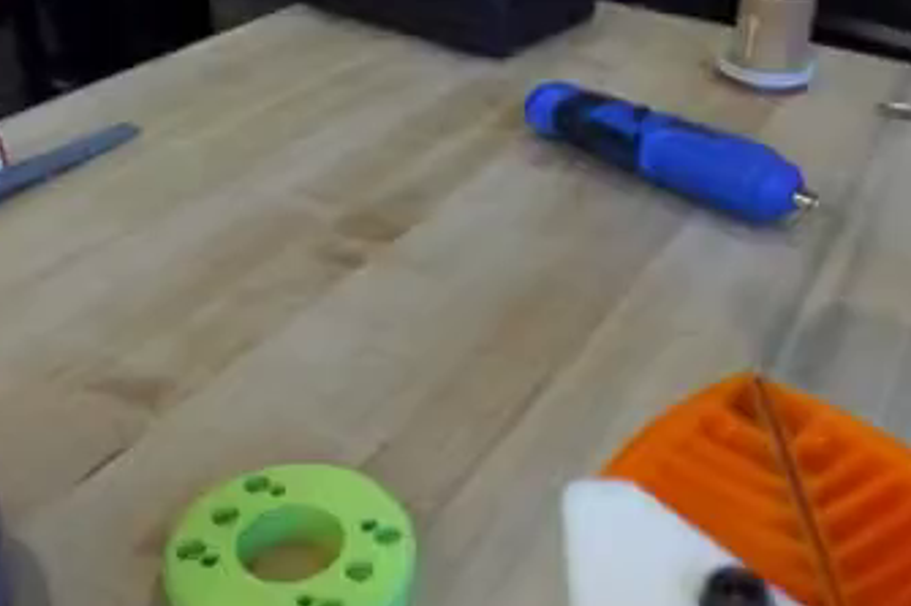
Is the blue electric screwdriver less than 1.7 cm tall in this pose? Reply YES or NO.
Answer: NO.
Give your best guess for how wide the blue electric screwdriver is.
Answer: 4.2 cm.
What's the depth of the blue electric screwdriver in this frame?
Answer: 59.4 cm.
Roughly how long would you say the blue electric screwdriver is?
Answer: 20.8 cm.
